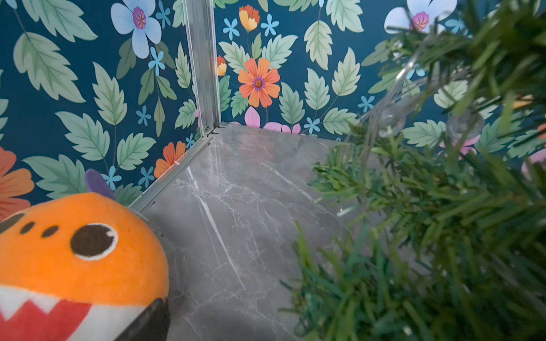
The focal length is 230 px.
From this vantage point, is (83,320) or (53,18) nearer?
(83,320)

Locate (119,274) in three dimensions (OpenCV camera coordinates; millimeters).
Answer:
(-89, 56, 126)

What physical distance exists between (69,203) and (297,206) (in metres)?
0.228

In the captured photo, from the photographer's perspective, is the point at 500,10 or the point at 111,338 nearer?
the point at 500,10

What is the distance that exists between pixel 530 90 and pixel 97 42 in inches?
14.48

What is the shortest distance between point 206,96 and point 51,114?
0.280m

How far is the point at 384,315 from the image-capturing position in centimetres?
7.4

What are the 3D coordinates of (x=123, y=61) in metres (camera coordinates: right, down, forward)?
(-0.203, -0.138, 0.306)

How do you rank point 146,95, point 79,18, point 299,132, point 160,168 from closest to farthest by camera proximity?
1. point 79,18
2. point 146,95
3. point 160,168
4. point 299,132

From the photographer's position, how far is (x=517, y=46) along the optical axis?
7.5cm

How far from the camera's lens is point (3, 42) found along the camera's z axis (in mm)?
189

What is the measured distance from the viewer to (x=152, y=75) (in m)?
0.358

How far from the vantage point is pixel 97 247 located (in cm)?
12.7

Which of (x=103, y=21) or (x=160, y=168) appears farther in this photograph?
(x=160, y=168)

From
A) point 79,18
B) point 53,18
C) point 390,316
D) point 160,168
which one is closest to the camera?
point 390,316

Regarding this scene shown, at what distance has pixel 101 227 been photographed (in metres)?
0.136

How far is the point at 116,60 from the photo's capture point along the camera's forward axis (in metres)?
0.295

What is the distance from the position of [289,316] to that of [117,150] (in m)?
0.300

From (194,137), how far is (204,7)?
0.226 m

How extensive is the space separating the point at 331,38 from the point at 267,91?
145 mm

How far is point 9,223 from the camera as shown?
0.414 ft

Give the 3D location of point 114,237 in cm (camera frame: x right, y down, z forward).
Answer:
(-9.9, 3.9, 13.6)

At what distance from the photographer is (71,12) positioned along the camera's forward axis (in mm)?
236
